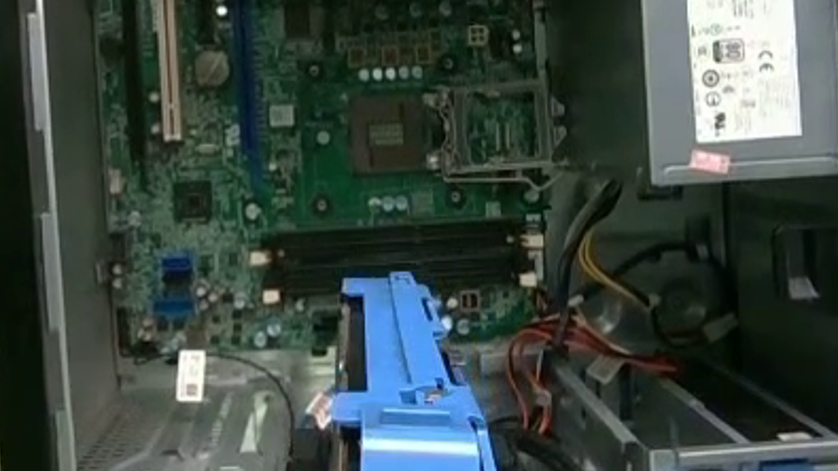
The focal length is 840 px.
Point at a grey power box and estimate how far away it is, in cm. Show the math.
Position in the image: (745, 83)
Endpoints: (644, 14), (836, 3)
Size in the image = √((836 − 644)² + (14 − 3)²) = 192 px
True size ≈ 7.7 cm
Depth = focal length × true size / size in the image = 840 × 7.7 / 192 = 33.7 cm
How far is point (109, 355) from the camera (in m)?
0.461
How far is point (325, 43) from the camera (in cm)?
46.3
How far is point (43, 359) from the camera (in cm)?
31.7
